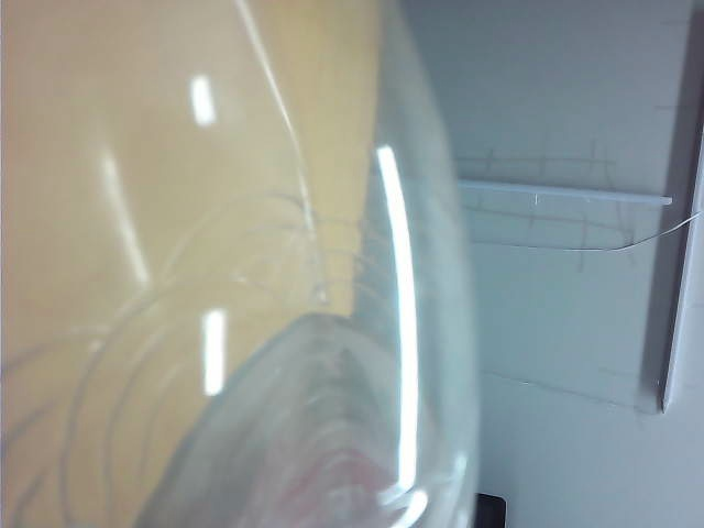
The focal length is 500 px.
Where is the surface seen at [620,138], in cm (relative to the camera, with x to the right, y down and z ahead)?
(79.8, -37.8, 152.9)

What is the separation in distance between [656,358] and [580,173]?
1.960 feet

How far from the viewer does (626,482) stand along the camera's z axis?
4.954 ft

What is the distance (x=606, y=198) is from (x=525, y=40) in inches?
22.50

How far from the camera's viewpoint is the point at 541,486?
1594 mm

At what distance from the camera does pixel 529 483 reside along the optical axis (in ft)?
5.268

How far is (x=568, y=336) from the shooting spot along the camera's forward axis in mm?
1576

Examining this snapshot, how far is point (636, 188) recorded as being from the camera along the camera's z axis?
1.511 m

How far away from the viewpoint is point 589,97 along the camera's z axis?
1.560m

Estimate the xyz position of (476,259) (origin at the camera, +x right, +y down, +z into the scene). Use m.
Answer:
(0.396, -0.011, 1.669)

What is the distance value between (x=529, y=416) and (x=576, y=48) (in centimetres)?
116.8

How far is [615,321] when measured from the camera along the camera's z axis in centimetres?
152.8

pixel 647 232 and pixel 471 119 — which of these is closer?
pixel 647 232

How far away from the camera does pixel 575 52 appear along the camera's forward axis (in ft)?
5.154

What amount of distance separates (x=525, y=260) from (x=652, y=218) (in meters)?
0.378

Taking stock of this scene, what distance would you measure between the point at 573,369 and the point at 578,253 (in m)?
0.361

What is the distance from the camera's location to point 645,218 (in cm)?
150.0

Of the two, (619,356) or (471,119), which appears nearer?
(619,356)

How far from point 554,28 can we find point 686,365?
1099 mm

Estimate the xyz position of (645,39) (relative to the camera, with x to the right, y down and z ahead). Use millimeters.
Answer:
(855, -666, 1494)
